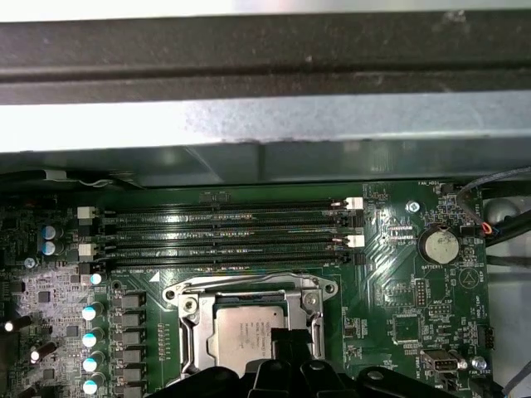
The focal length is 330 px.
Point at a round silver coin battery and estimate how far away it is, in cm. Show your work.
Location: (439, 244)
Edge pixels: (424, 231), (453, 260)
Size in pixels = √((453 - 424)² + (260 - 231)²) = 41 px
Real size ≈ 2.3 cm
Distance from the camera = focal length × real size / size in pixels = 330 × 2.3 / 41 = 18.5 cm
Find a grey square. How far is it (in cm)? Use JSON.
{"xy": [241, 327], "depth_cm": 18.5}
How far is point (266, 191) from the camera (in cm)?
19.5
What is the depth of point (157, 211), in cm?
19.4
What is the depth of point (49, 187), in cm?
18.3
